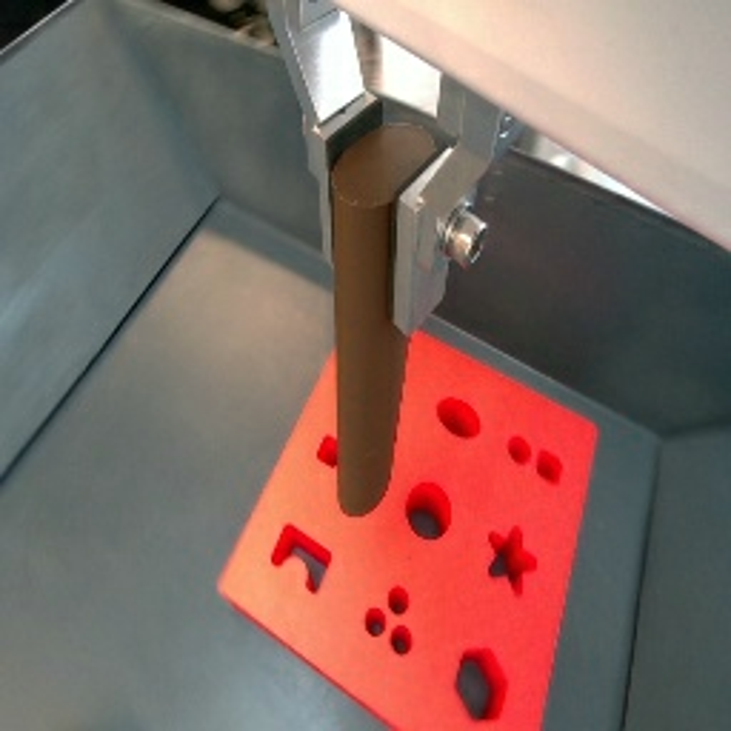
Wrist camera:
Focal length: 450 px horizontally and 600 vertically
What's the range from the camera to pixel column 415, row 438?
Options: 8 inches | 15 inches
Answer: 15 inches
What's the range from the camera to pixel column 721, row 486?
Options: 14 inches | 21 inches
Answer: 14 inches
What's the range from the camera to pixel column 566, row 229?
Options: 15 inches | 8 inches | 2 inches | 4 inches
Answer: 15 inches
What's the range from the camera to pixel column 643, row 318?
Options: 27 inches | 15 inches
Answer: 15 inches
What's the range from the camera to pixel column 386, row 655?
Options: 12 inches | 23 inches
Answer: 12 inches
